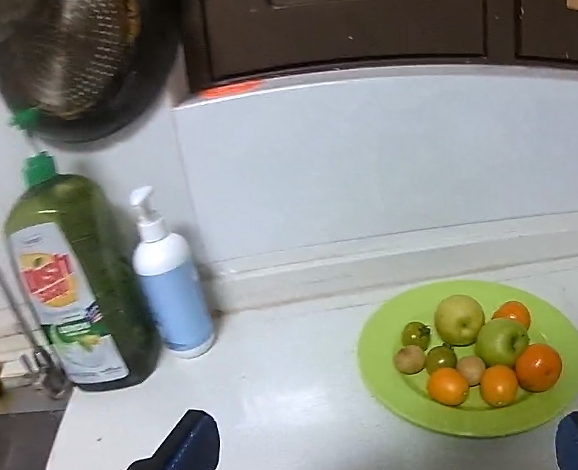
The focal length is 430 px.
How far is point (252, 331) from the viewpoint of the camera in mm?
482

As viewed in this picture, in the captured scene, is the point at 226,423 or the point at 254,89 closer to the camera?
the point at 226,423

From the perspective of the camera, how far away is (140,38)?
0.364m

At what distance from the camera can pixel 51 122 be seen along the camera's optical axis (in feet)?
1.297

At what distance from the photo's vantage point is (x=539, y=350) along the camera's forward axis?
302mm

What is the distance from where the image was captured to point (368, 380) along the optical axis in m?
0.351

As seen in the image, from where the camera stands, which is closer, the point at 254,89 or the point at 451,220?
the point at 254,89

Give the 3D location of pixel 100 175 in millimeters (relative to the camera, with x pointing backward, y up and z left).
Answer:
(-461, 72, 218)

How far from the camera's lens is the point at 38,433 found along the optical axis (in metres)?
0.409

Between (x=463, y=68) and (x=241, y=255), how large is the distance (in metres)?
0.340

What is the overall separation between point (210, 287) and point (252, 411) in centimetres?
18.0

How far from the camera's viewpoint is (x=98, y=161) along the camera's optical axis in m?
0.453

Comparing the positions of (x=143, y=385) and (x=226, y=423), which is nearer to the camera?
(x=226, y=423)

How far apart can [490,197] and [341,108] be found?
0.214 m

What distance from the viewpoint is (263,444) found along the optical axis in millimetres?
333

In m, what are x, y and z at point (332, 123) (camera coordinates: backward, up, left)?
(-0.449, 0.119, -0.043)

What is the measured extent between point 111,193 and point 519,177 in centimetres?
48.4

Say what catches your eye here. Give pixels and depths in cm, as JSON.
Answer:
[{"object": "white pump bottle", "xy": [171, 281], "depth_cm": 41.3}, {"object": "lime-green plate", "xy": [569, 373], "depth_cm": 30.8}, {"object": "green dish-soap bottle", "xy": [76, 281], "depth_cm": 36.9}, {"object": "green apple", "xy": [502, 341], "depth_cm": 32.8}, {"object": "yellow-green apple", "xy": [460, 318], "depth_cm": 37.2}]
